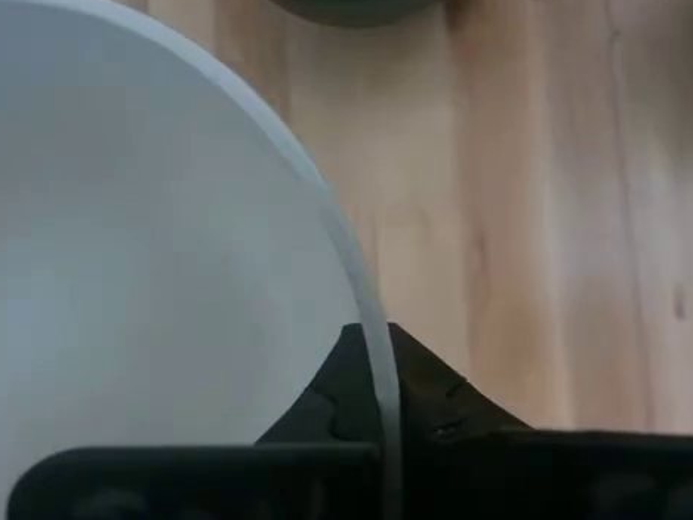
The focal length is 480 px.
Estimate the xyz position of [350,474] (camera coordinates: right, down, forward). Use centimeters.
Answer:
(0.0, 1.5, 3.5)

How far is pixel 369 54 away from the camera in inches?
10.33

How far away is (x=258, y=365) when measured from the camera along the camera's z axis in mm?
123

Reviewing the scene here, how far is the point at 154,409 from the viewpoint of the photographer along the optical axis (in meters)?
0.125

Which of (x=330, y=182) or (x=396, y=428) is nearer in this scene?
(x=396, y=428)

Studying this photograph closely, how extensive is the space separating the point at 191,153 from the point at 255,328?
4.6 cm

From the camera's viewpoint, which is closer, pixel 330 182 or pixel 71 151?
pixel 71 151

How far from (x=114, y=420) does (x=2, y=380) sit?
1.23 inches

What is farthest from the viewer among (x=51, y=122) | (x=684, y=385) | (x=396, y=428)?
(x=684, y=385)

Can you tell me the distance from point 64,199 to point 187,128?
0.040 m

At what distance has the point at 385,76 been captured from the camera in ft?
0.853

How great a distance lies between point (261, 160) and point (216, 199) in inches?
0.69

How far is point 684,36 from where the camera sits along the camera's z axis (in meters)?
0.232

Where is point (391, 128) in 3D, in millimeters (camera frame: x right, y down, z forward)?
(24, -70, 258)

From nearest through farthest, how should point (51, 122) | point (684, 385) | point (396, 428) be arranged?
point (396, 428) → point (51, 122) → point (684, 385)

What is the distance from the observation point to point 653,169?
0.762ft

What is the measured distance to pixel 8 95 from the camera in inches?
3.79

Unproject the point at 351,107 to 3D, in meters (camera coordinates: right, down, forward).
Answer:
(0.002, -0.083, 0.263)

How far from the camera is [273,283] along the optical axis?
11.6cm

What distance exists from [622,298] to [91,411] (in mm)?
227

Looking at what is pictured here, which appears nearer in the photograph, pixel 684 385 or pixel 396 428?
pixel 396 428

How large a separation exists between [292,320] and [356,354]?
0.111ft

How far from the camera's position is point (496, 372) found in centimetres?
24.2
